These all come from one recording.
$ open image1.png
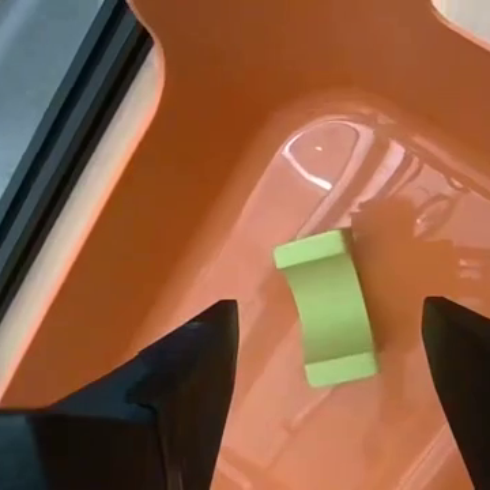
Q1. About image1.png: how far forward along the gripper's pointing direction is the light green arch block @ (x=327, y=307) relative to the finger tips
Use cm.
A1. 7.0

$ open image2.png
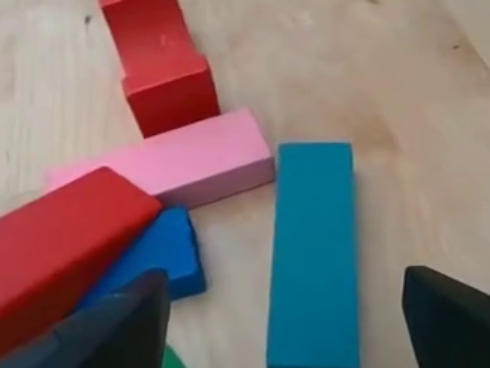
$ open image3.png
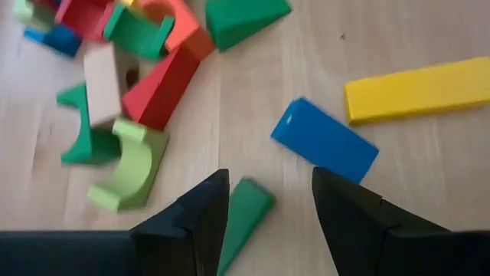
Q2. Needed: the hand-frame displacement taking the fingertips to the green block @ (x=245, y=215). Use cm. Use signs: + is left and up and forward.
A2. 1.1, -4.2, 3.4

